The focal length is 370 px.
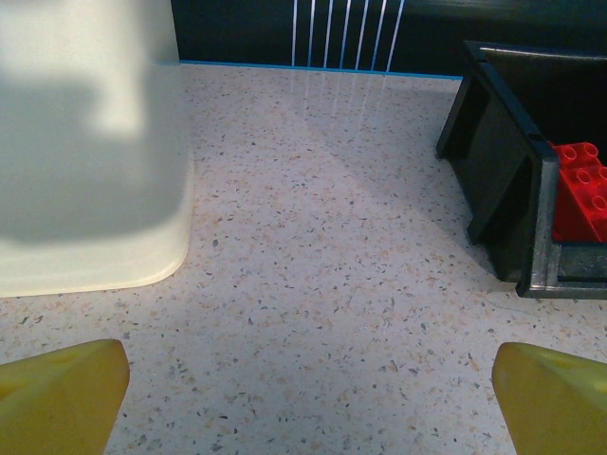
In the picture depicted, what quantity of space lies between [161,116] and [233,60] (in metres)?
0.30

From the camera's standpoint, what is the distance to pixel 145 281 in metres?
0.20

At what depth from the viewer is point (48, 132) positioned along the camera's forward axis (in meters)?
0.12

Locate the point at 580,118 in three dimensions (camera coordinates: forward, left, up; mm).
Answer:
(288, -219, 86)

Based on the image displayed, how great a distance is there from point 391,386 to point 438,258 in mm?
88

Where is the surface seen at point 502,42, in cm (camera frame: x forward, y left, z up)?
(40.8, -22.2, 20.6)

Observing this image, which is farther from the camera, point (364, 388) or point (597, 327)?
point (597, 327)

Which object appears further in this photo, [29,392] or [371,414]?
[371,414]

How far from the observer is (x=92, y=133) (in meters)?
0.13

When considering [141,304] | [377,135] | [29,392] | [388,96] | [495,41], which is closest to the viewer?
[29,392]

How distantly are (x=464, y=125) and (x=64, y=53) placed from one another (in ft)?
0.80

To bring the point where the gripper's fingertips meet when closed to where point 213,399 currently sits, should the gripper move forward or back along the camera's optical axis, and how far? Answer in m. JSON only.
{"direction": "forward", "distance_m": 0.069}

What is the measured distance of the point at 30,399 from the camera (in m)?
0.06

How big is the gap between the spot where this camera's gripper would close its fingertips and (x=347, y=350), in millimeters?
95

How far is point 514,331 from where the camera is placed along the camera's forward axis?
7.63 inches

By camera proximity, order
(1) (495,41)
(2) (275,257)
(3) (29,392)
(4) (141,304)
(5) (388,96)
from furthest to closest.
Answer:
(1) (495,41), (5) (388,96), (2) (275,257), (4) (141,304), (3) (29,392)

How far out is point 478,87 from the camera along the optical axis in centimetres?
24.4

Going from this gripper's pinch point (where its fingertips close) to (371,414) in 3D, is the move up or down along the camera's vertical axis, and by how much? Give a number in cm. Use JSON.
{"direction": "down", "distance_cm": 4.8}

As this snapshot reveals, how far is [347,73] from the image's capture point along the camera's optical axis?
39.3cm

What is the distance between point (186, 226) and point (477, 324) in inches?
6.68

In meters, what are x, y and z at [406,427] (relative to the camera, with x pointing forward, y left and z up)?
(0.159, -0.045, -0.087)

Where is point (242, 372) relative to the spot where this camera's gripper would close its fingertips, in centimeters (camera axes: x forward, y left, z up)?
(7.8, 3.0, -3.3)

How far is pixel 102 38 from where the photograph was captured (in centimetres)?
11.0

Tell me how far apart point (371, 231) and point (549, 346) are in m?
0.11

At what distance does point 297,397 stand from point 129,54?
0.495ft

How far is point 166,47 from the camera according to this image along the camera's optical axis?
0.17 metres
